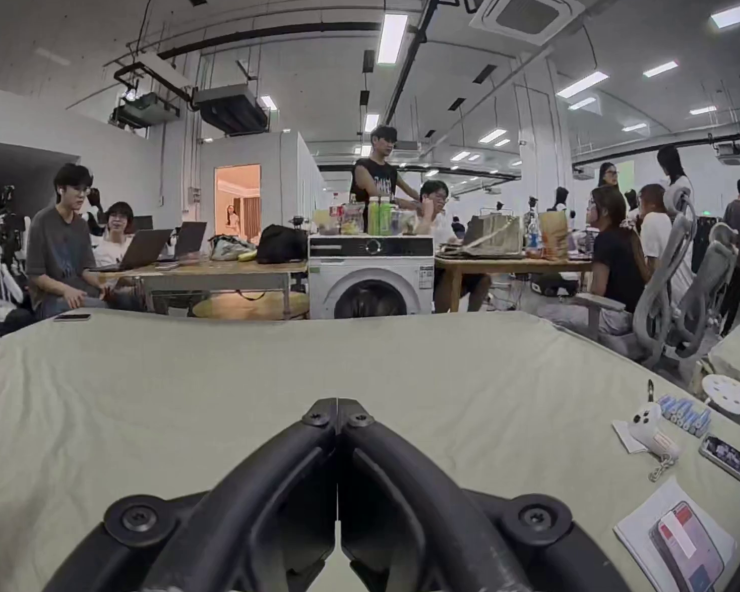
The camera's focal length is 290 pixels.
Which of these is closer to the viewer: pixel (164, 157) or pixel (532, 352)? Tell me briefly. Pretty sure it's pixel (532, 352).
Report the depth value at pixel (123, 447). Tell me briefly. About 0.3 m from the camera.
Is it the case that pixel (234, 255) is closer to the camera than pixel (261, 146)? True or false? true
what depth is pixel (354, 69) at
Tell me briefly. It's roughly 5.7 m from the lens.
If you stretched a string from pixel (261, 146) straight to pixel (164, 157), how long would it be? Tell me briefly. Just about 2.2 m.
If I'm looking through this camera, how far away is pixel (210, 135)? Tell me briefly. It's 5.3 m away.
